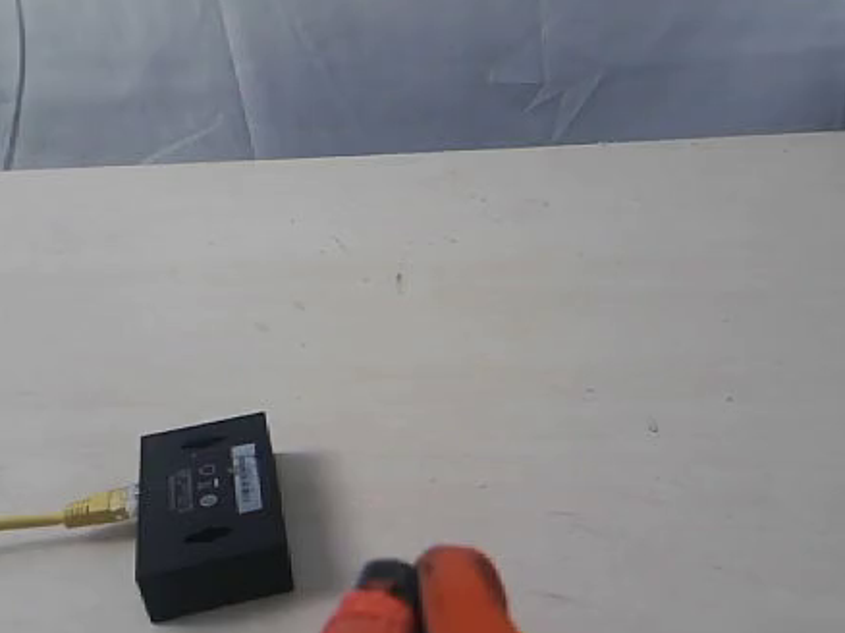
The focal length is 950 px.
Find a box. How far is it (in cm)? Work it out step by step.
Location: (211, 512)
Edge pixels: (135, 532), (283, 503)
Apparent span = sqrt((283 - 135)^2 + (532 - 503)^2) = 151 px
True span ≈ 5.5 cm
Distance from the camera = focal length * true span / apparent span = 950 * 5.5 / 151 = 34.6 cm
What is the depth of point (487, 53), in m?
0.755
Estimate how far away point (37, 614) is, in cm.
35.7
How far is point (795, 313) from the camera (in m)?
0.477
